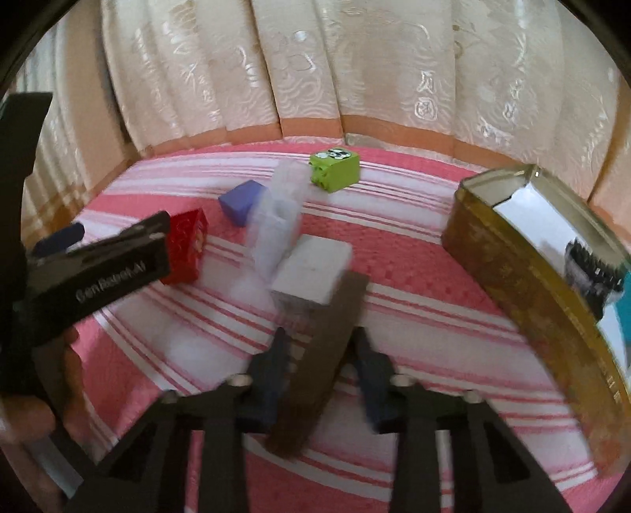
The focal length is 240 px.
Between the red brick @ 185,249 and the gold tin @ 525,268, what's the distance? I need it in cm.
22.3 centimetres.

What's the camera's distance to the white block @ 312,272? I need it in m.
0.132 metres.

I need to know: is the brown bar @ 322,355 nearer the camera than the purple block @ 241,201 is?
Yes.

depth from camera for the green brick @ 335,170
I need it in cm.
21.2 centimetres.

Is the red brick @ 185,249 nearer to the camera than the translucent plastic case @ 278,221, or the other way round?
The translucent plastic case.

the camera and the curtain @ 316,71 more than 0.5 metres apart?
No.

